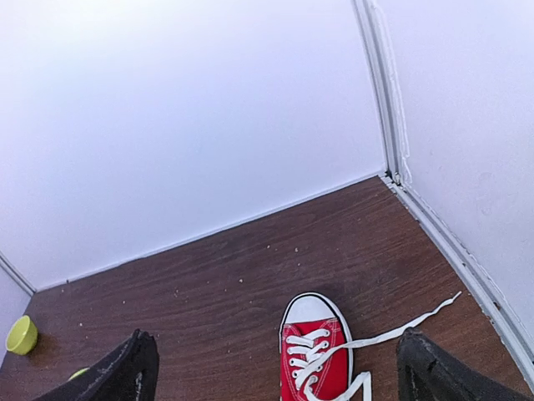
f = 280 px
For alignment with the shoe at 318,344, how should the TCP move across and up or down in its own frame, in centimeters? right by 5.3, then down by 19.0
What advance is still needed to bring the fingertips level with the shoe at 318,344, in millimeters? 144
